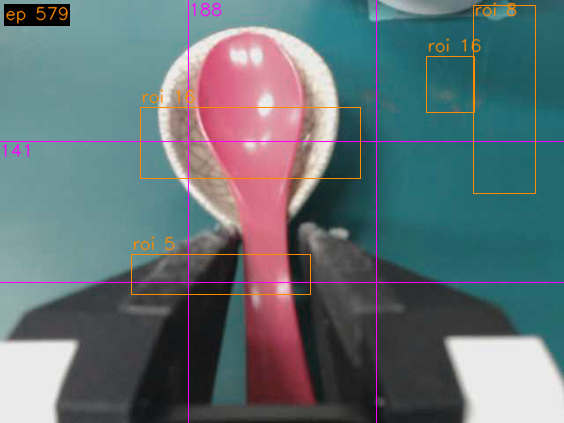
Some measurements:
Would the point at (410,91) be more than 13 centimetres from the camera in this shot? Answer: yes
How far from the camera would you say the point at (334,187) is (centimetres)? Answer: 21.4
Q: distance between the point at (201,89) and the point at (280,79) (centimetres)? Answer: 2.8
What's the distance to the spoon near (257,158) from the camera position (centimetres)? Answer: 19.2
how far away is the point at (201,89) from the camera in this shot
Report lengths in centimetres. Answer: 20.3
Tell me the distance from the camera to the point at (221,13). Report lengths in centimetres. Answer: 26.7
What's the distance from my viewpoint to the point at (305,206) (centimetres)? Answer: 20.9
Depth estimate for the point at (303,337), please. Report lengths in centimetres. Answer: 18.6
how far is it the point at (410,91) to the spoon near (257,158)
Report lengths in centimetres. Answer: 8.4
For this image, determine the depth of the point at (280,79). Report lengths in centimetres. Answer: 20.2
